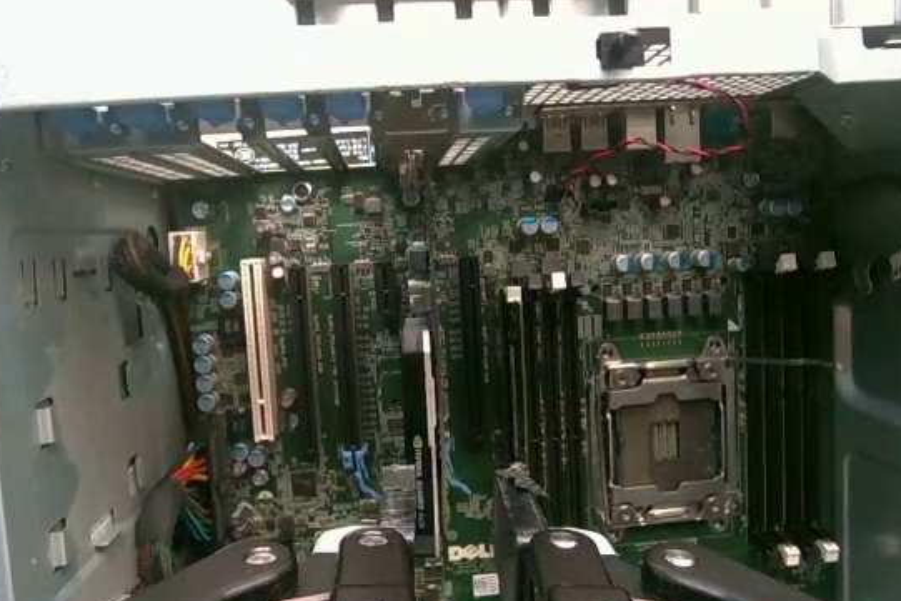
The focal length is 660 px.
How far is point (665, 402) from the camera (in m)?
0.329
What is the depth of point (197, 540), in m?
0.293
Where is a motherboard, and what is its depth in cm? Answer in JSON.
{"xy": [370, 343], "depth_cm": 32.1}
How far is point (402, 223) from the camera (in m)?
0.318
